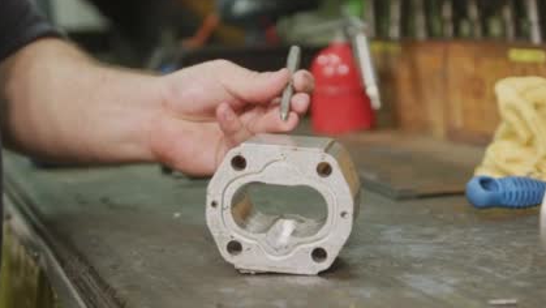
<question>Compare the depth of the yellow cloth at [545, 127] and the red canister at [339, 93]. Which is farther?
Options: the red canister | the yellow cloth</question>
<answer>the red canister</answer>
<question>Let's figure out how wide the red canister at [339, 93] is.
Options: 8 centimeters | 1 centimeter | 4 centimeters | 2 centimeters</question>
<answer>8 centimeters</answer>
<question>Estimate the real-world distance between the yellow cloth at [545, 127] and the red canister at [339, 93].
Options: 228 centimeters | 57 centimeters | 456 centimeters | 114 centimeters</question>
<answer>57 centimeters</answer>
